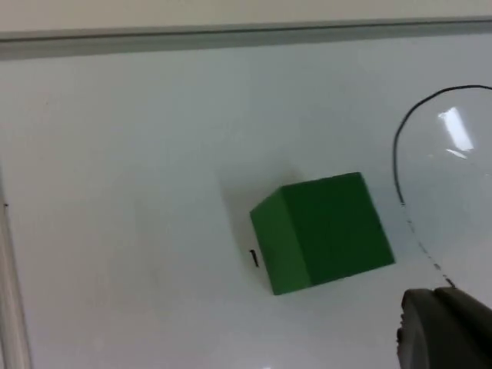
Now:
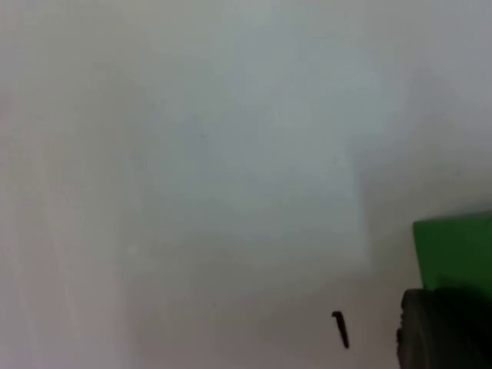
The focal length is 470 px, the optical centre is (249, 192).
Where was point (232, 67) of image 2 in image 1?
[205, 134]
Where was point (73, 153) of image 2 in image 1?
[130, 170]
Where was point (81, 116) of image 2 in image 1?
[134, 154]
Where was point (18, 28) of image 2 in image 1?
[105, 114]
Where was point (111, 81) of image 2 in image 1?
[148, 139]
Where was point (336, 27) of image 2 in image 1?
[255, 117]
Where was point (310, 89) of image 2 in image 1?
[243, 145]
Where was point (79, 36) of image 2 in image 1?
[133, 118]
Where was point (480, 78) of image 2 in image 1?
[327, 143]
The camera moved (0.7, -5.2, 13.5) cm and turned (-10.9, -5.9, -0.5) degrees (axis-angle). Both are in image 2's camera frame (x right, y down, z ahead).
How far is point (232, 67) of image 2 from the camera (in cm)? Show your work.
Same point in image 1: (205, 134)
Lens distortion: small
With the camera's turn undone = (205, 134) rotated by (10.9, 5.9, 0.5) degrees = (254, 40)
Shift in y = 40 - 67 = -27 px
Pixels from centre = 40 - 192 = -152 px
Depth = (focal length * move down - pixels from centre * move ahead) / shift = (470 * (-5.2) - (-152) * 13.5) / (-27) = (-2444 - (-2052)) / (-27) = -392 / (-27) = 14.5 cm
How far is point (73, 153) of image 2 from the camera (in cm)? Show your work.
Same point in image 1: (130, 170)
Lens distortion: small
With the camera's turn undone = (130, 170) rotated by (10.9, 5.9, 0.5) degrees = (179, 79)
Shift in x = 179 - 73 = 106 px
Pixels from centre = 179 - 249 = -70 px
Depth = (focal length * move right - pixels from centre * move ahead) / shift = (470 * 0.7 - (-70) * 13.5) / 106 = (329 - (-945)) / 106 = 1274 / 106 = 12.0 cm
